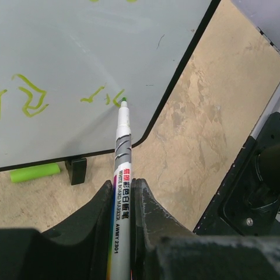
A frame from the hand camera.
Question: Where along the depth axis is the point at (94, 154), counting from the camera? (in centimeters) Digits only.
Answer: 23.8

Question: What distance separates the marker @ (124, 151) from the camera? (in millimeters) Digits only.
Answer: 146

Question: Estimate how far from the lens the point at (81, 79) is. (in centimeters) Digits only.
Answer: 15.1

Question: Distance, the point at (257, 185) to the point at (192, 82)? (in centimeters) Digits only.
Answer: 16.3

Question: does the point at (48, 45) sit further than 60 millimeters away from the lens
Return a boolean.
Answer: True

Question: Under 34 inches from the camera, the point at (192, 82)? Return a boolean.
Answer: True

